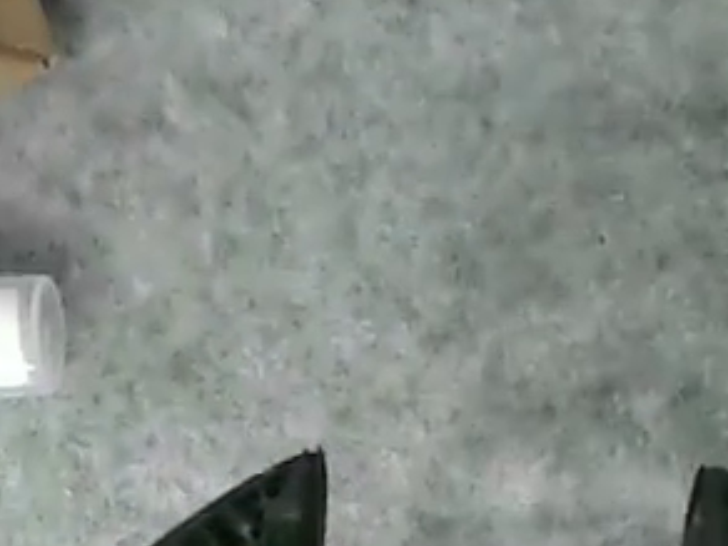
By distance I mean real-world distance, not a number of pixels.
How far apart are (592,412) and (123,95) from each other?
3.29 inches

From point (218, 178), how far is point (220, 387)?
0.031 m

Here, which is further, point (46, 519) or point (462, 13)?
point (46, 519)

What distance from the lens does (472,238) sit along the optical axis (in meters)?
0.155

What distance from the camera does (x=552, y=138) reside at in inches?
5.96

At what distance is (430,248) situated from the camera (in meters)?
0.157

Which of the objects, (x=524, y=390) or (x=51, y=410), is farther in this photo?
(x=51, y=410)

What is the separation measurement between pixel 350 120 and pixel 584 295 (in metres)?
0.042

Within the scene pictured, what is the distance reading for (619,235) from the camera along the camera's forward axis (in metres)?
0.148

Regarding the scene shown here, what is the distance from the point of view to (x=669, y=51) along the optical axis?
0.481 feet

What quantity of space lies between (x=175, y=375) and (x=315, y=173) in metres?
0.037

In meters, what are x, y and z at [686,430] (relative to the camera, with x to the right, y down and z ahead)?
(0.043, 0.021, 0.146)

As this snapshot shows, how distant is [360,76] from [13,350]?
6.5cm

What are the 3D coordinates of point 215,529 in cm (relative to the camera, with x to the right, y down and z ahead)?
(-1.5, 2.6, 11.4)

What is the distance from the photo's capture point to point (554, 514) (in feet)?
0.496

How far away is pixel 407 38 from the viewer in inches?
6.23

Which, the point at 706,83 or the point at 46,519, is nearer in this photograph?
the point at 706,83

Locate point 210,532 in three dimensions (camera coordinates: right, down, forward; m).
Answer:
(-0.015, 0.026, 0.114)

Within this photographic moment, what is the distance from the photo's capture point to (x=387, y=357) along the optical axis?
15.9 cm

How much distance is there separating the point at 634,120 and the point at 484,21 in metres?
0.025

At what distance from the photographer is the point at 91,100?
0.570 feet
